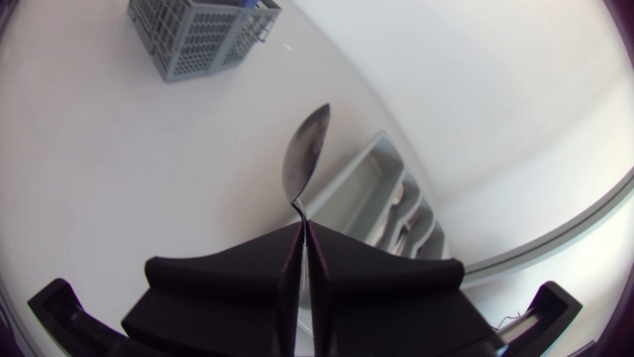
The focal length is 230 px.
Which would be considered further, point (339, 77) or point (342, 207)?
point (339, 77)

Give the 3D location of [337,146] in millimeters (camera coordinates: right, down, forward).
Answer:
(52, -37, 398)

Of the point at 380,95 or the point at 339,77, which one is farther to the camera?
the point at 380,95

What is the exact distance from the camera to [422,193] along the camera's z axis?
1.373 feet

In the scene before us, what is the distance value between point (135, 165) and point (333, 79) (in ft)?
1.53

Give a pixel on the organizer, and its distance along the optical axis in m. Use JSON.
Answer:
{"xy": [371, 193], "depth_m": 0.391}

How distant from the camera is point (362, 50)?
631mm

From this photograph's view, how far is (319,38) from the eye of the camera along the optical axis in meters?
0.61

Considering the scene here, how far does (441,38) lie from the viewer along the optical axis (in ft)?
1.59

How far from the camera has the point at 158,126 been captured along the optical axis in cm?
20.7

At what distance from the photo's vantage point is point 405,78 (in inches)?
23.67

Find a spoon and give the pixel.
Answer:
(304, 150)

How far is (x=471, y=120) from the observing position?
1.764ft

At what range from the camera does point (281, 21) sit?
1.675ft

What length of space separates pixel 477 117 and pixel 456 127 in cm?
8.1

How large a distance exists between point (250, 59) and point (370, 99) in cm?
38.9

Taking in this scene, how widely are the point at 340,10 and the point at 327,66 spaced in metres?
0.27

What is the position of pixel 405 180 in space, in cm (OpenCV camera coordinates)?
(19.7, 2.8, 42.6)

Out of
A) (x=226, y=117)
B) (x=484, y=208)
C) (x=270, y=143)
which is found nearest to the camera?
(x=226, y=117)
